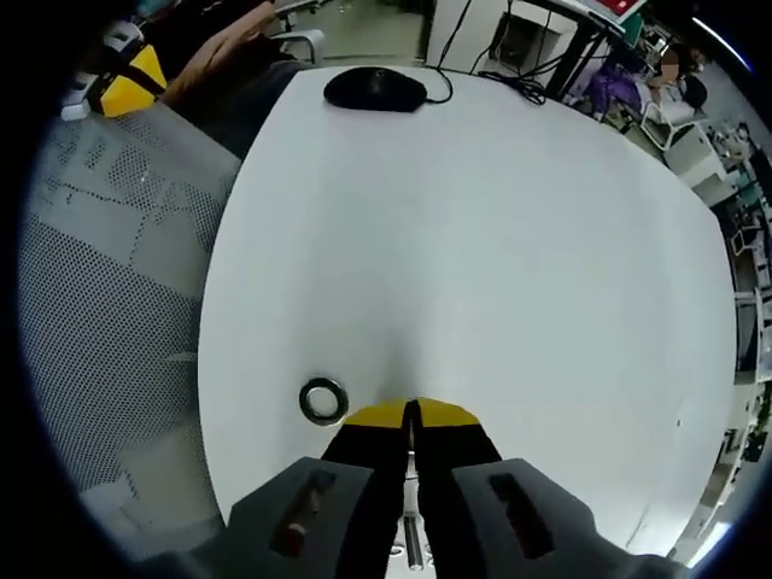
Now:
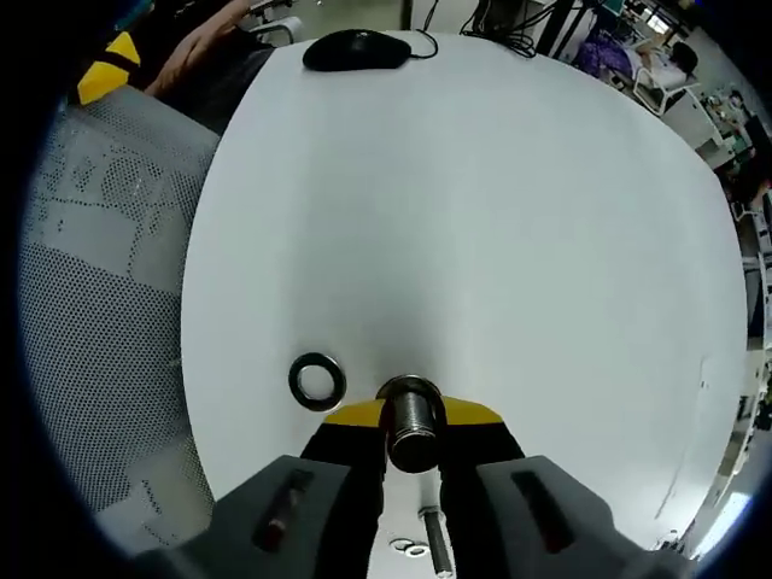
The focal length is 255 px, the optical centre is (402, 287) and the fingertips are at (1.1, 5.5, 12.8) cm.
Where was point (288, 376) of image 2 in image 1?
[299, 396]
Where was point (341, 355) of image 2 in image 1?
[344, 378]
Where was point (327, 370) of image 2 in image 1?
[332, 392]
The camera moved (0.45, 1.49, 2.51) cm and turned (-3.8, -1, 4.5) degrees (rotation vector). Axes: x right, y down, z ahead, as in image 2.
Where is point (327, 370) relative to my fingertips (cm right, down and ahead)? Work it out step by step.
In image 1: (332, 392)
Lens distortion: small
With the camera's turn undone = (332, 392) rotated by (3.8, 1, -4.5) degrees = (346, 377)
Parallax in x = 346 - 327 = 19 px
Pixels from centre = 346 - 402 = -56 px
Depth = (focal length * move right - pixels from centre * move ahead) / parallax = (255 * 0.45 - (-56) * 2.51) / 19 = (114.75 - (-140.56)) / 19 = 255.31 / 19 = 13.4 cm
Right of the camera ~ -4.2 cm
Down from the camera ~ 4.7 cm
From the fingertips = (right, down, depth) - fingertips = (-4.2, 4.7, 13.4) - (1.1, 5.5, 12.8) = (-5.3, -0.8, 0.6) cm
Would closing now pinch that exact spot? no
